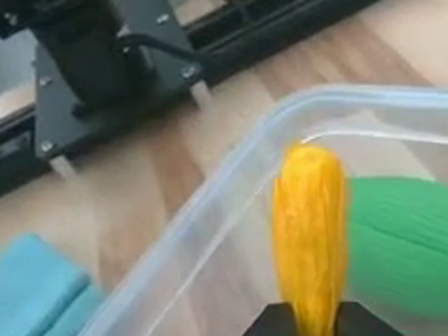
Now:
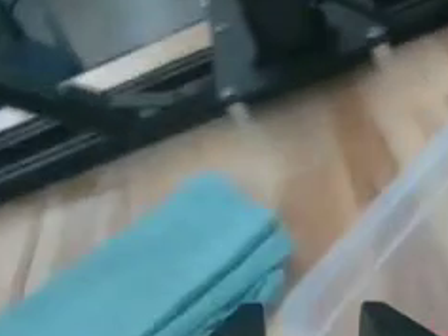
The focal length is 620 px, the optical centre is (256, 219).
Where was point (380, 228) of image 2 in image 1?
[157, 276]
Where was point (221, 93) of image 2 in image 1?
[40, 149]
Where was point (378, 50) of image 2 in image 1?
[196, 89]
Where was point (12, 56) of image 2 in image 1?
out of view
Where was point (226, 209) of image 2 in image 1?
[40, 271]
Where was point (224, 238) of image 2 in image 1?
[35, 302]
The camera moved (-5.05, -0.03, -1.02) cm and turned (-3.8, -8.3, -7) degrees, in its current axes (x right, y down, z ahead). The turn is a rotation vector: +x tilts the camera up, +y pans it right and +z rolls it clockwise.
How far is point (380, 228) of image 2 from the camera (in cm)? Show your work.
In image 1: (157, 276)
Lens distortion: small
Corrected for the turn = (157, 276) rotated by (3.8, 8.3, 7) degrees = (244, 227)
Parallax in x = 244 - 380 = -136 px
Pixels from centre = 244 - 256 = -12 px
Depth = (focal length * move right - pixels from centre * move ahead) / parallax = (620 * (-5.05) - (-12) * (-1.02)) / (-136) = (-3131 - 12.24) / (-136) = -3143.24 / (-136) = 23.1 cm
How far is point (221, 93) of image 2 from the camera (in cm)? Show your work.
In image 1: (40, 149)
Lens distortion: small
Corrected for the turn = (40, 149) rotated by (3.8, 8.3, 7) degrees = (147, 91)
Parallax in x = 147 - 221 = -74 px
Pixels from centre = 147 - 256 = -109 px
Depth = (focal length * move right - pixels from centre * move ahead) / parallax = (620 * (-5.05) - (-109) * (-1.02)) / (-74) = (-3131 - 111.18) / (-74) = -3242.18 / (-74) = 43.8 cm
